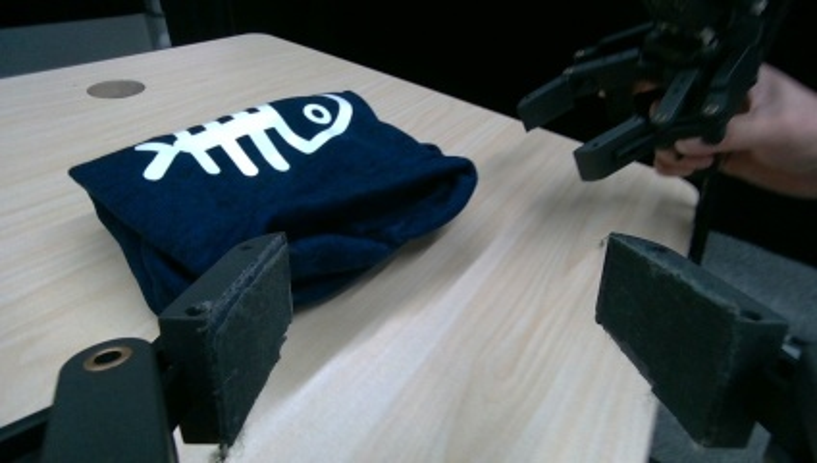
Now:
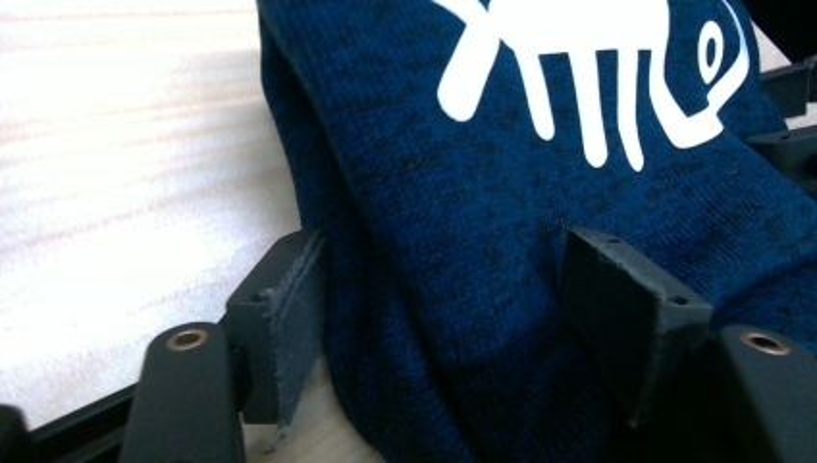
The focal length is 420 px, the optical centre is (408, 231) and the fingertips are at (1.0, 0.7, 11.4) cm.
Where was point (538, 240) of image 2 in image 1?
[217, 203]
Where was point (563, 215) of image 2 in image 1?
[235, 196]
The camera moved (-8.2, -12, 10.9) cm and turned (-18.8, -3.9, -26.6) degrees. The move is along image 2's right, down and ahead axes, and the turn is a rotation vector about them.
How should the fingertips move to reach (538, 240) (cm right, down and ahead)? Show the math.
In image 1: (217, 203)
Lens distortion: small
With the camera's turn undone = (217, 203) rotated by (18.8, 3.9, 26.6) degrees = (299, -23)
Parallax in y = -23 - 240 = -263 px
Pixels from centre = -23 - 231 = -254 px
Depth = (focal length * move down - pixels from centre * move ahead) / parallax = (420 * (-12) - (-254) * 10.9) / (-263) = (-5040 - (-2768.6)) / (-263) = -2271.4 / (-263) = 8.6 cm
Right of the camera = (x - centre x) * depth / focal length = (538 - 408) * 8.6 / 420 = 2.7 cm
Down from the camera = (y - centre y) * depth / focal length = (240 - 231) * 8.6 / 420 = 0.2 cm
Offset = (right, down, depth) - fingertips = (2.7, 0.2, 8.6) - (1.0, 0.7, 11.4) = (1.7, -0.5, -2.8) cm
Between the fingers? maybe
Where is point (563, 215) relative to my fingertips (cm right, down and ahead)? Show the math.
In image 1: (235, 196)
Lens distortion: small
With the camera's turn undone = (235, 196) rotated by (18.8, 3.9, 26.6) degrees = (319, -22)
Parallax in x = 319 - 563 = -244 px
Pixels from centre = 319 - 408 = -89 px
Depth = (focal length * move right - pixels from centre * move ahead) / parallax = (420 * (-8.2) - (-89) * 10.9) / (-244) = (-3444 - (-970.1)) / (-244) = -2473.9 / (-244) = 10.1 cm
Right of the camera = (x - centre x) * depth / focal length = (563 - 408) * 10.1 / 420 = 3.7 cm
Down from the camera = (y - centre y) * depth / focal length = (215 - 231) * 10.1 / 420 = -0.4 cm
Offset = (right, down, depth) - fingertips = (3.7, -0.4, 10.1) - (1.0, 0.7, 11.4) = (2.7, -1.1, -1.3) cm
Between the fingers? maybe
